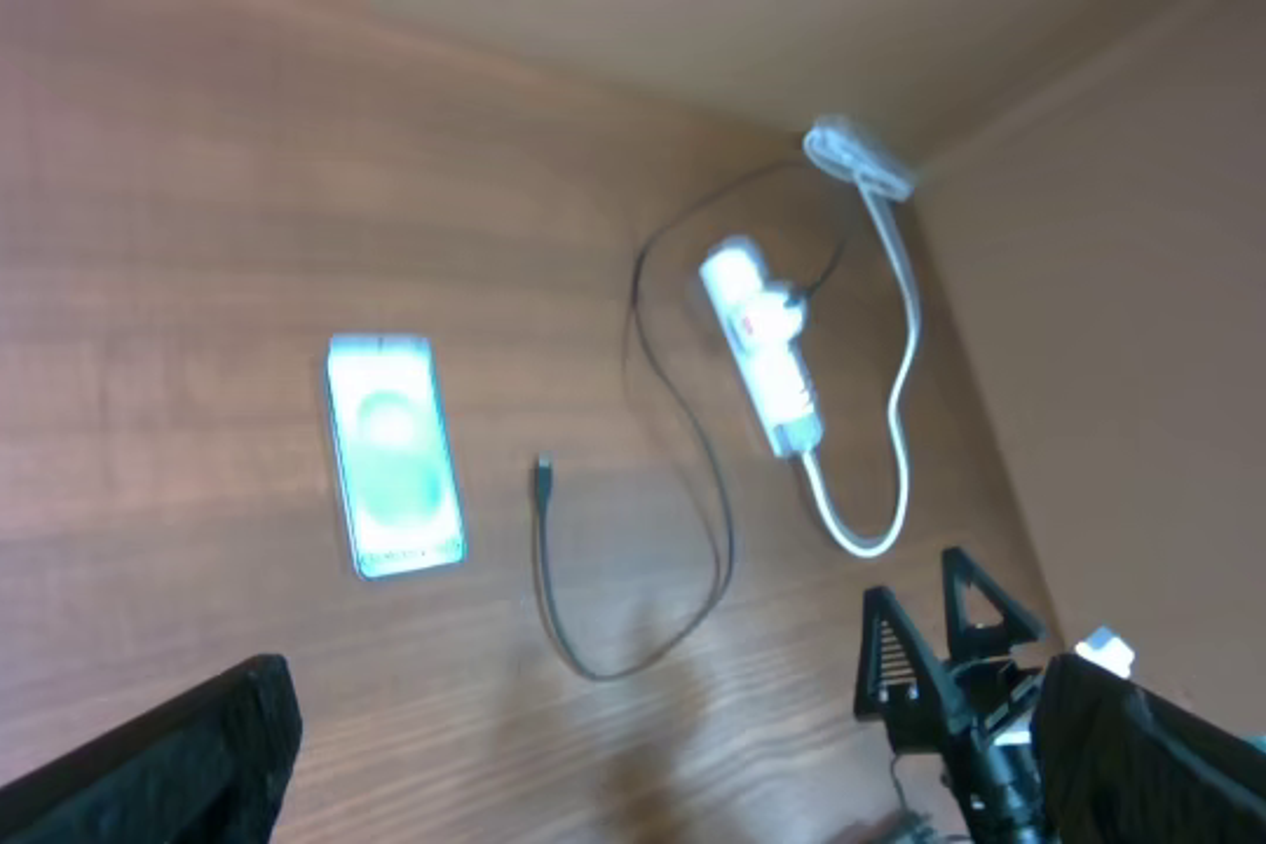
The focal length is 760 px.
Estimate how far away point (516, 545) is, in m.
0.528
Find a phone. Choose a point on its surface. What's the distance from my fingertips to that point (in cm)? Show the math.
Where the fingertips would meet: pixel (664, 692), depth ≈ 9.5 cm
Phone: pixel (402, 500), depth ≈ 48.3 cm
Ahead = object depth − fingertip depth = 48.3 − 9.5 = 38.8 cm
Right of the fingertips ≈ -17.1 cm
Down from the fingertips ≈ 1.5 cm
Straight-line distance = √(ahead² + right² + down²) = √(38.8² + (-17.1)² + 1.5²) = 42.4 cm
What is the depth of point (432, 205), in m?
0.575
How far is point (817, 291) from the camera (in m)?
0.859
